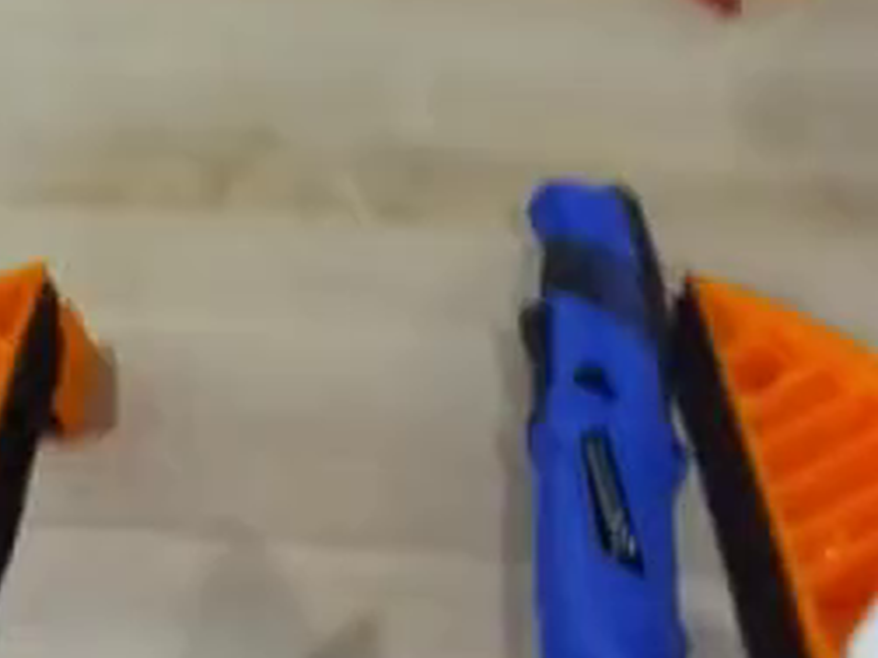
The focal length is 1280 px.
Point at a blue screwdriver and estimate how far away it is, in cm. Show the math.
Location: (606, 446)
Opposite edges: (535, 504), (674, 497)
Span in the image = sqrt((674 - 535)**2 + (504 - 497)**2) = 139 px
True span ~ 4.7 cm
Distance from the camera = focal length * true span / span in the image = 1280 * 4.7 / 139 = 43.3 cm
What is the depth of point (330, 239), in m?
0.521
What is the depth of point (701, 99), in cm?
55.3
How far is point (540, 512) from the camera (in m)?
0.430
